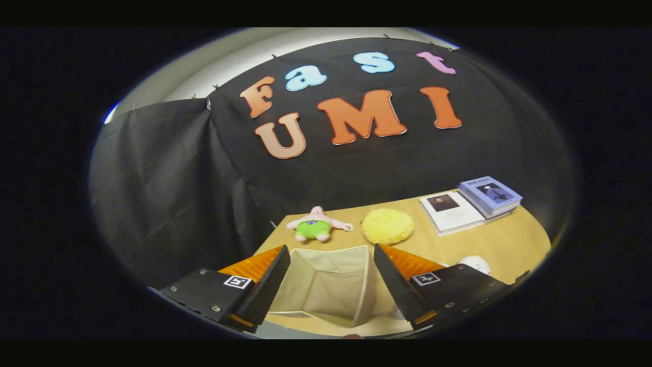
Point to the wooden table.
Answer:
(509, 242)

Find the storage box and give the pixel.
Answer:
[326,285]

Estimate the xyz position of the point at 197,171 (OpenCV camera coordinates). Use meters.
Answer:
(-0.775, -0.127, 0.736)

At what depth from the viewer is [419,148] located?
66.1 cm

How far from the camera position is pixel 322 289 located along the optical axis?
1.127 feet

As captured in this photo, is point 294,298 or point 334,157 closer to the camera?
point 294,298

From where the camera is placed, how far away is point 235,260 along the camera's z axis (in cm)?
89.5

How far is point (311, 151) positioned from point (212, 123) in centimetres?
73.9

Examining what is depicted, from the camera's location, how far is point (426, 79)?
49.2 cm

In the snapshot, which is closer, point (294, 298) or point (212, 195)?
point (294, 298)

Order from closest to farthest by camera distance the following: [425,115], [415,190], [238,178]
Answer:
[425,115] < [415,190] < [238,178]

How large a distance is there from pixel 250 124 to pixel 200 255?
92.4 cm

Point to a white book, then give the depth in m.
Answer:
(451, 211), 0.479 m

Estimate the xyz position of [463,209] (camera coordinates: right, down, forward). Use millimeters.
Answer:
(478, 79, 458)

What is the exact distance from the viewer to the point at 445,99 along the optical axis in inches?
20.10

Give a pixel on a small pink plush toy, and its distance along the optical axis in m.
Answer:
(317,224), 0.586 m

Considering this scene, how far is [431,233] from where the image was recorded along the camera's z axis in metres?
0.46

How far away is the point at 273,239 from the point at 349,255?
0.47 metres

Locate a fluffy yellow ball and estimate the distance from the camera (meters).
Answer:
[387,226], 0.443 meters

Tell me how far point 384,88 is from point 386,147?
0.32 metres

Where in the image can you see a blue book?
(490, 195)

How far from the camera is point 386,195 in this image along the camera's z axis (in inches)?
31.72

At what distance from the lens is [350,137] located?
721 mm
